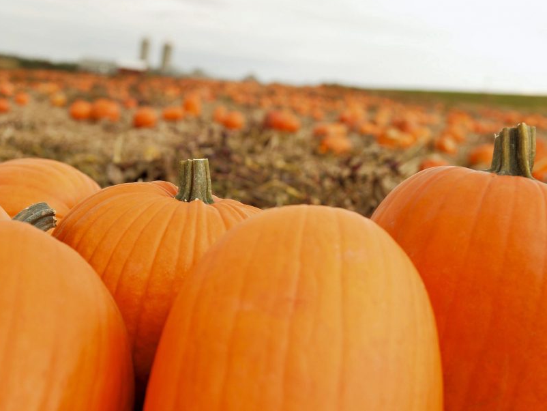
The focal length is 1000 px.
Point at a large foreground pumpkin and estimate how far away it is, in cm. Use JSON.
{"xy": [300, 321], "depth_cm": 80.1}
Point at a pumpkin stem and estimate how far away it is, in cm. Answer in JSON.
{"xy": [514, 151], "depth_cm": 103.5}
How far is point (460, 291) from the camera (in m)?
0.95
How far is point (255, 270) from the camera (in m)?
0.83
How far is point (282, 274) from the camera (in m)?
0.82
